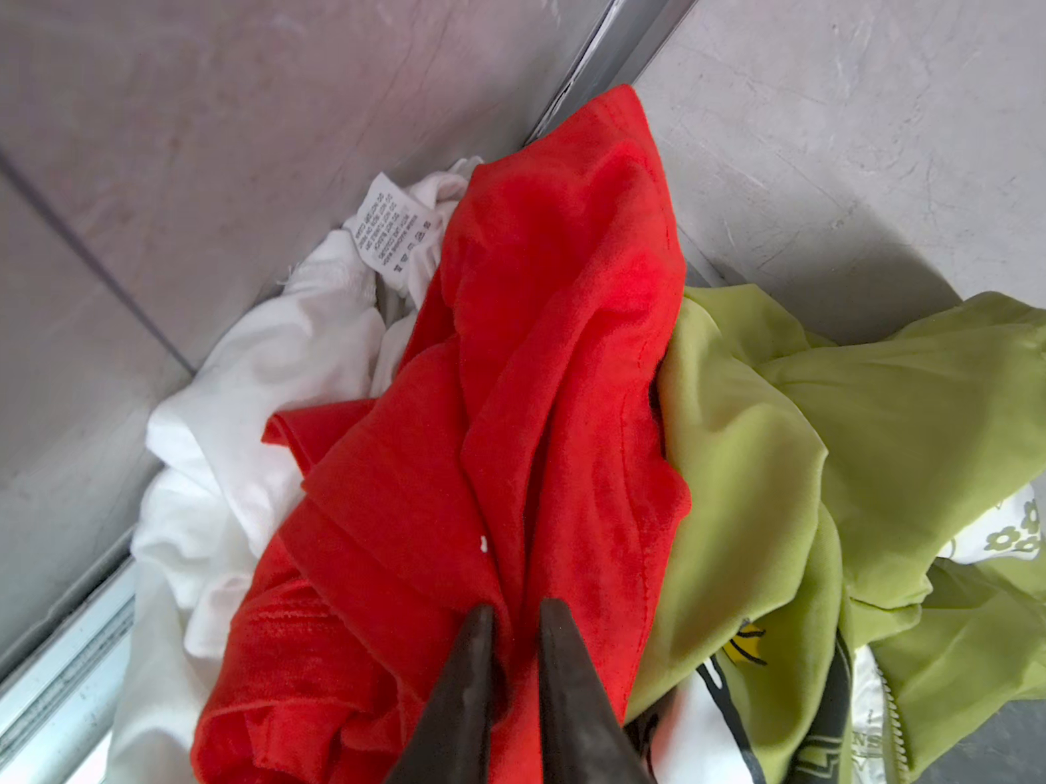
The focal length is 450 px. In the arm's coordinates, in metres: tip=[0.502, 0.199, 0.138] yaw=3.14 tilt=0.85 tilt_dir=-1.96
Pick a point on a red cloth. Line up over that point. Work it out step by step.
Red cloth: at (499, 488)
Going straight down, the gripper lands at: (515, 638)
Error right in the image: about -0.005 m
Error up in the image: about 0.028 m
Image right, in the arm's axes = (cos(yaw), sin(yaw)) = (cos(3.14), sin(3.14)) = (-1.000, 0.002)
Image up, in the arm's axes = (-sin(yaw), cos(yaw)) = (-0.002, -1.000)
Move = error right * image right + error up * image up = -0.005 * (-1.000, 0.002) + 0.028 * (-0.002, -1.000) = (0.005, -0.028) m
Goal = tip + move = (0.502, 0.199) + (0.005, -0.028) = (0.507, 0.171) m
Distance to move = sqrt(0.005^2 + (-0.028)^2) = 0.028 m
Already lined up (within 0.02 m)? 0.028 >= 0.02, so no
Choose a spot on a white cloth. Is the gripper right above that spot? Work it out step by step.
White cloth: at (300, 355)
Going straight down, the gripper lands at: (515, 638)
Error right in the image: about -0.051 m
Error up in the image: about 0.069 m
Image right, in the arm's axes = (cos(yaw), sin(yaw)) = (cos(3.14), sin(3.14)) = (-1.000, 0.002)
Image up, in the arm's axes = (-sin(yaw), cos(yaw)) = (-0.002, -1.000)
Move = error right * image right + error up * image up = -0.051 * (-1.000, 0.002) + 0.069 * (-0.002, -1.000) = (0.051, -0.069) m
Goal = tip + move = (0.502, 0.199) + (0.051, -0.069) = (0.553, 0.130) m
Distance to move = sqrt(0.051^2 + (-0.069)^2) = 0.086 m
Lined up (within 0.02 m)? 0.086 >= 0.02, so no
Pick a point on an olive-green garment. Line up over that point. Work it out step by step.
Olive-green garment: at (840, 452)
Going straight down, the gripper lands at: (515, 638)
Error right in the image: about 0.150 m
Error up in the image: about 0.046 m
Image right, in the arm's axes = (cos(yaw), sin(yaw)) = (cos(3.14), sin(3.14)) = (-1.000, 0.002)
Image up, in the arm's axes = (-sin(yaw), cos(yaw)) = (-0.002, -1.000)
Move = error right * image right + error up * image up = 0.150 * (-1.000, 0.002) + 0.046 * (-0.002, -1.000) = (-0.150, -0.046) m
Goal = tip + move = (0.502, 0.199) + (-0.150, -0.046) = (0.352, 0.153) m
Distance to move = sqrt((-0.150)^2 + (-0.046)^2) = 0.157 m
Already lined up (within 0.02 m)? 0.157 >= 0.02, so no
